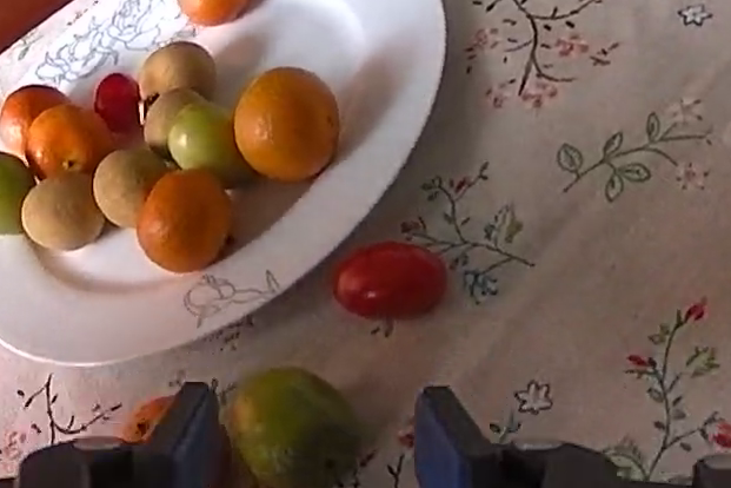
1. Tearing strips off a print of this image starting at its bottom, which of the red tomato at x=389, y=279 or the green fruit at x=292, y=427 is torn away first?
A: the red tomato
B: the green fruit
B: the green fruit
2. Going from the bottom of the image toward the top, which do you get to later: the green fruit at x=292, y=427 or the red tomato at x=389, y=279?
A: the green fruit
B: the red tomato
B: the red tomato
